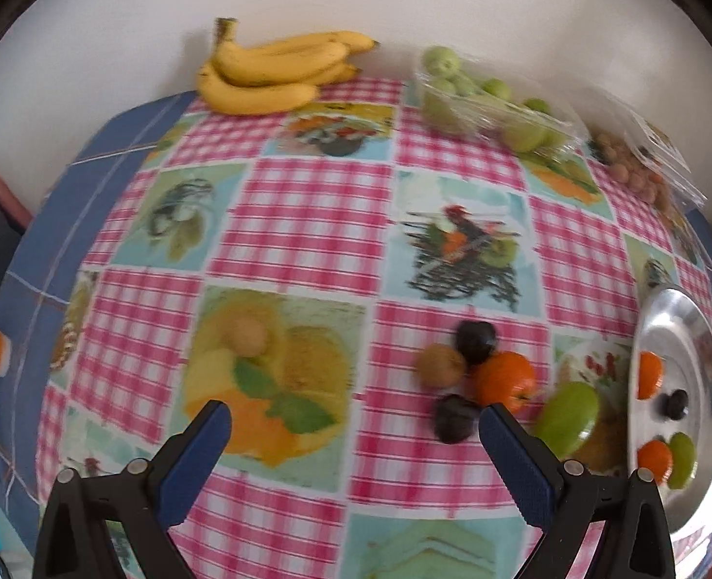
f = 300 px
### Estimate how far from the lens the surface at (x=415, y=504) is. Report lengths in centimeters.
roughly 13.4 centimeters

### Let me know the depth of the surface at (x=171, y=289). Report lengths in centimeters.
roughly 19.5 centimeters

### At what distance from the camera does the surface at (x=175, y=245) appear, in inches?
roughly 8.4 inches

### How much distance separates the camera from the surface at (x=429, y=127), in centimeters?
roughly 27.8 centimeters

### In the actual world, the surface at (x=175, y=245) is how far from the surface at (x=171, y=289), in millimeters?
roughly 42 millimeters

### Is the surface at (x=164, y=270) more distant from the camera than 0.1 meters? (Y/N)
Y

